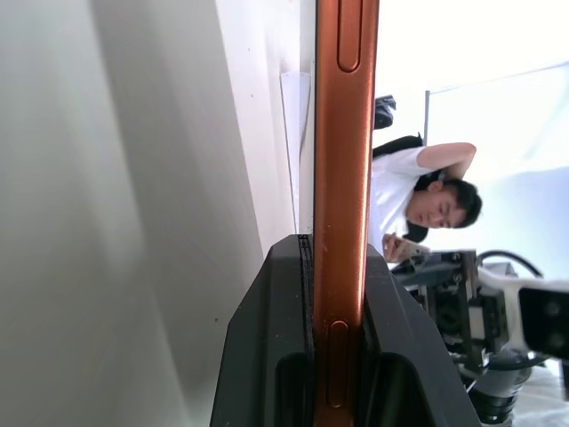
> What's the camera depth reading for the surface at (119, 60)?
100 mm
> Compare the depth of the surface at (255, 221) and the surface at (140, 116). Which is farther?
The surface at (255, 221)
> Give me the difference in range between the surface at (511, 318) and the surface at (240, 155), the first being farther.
57 mm
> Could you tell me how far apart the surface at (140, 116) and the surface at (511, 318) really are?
245 mm
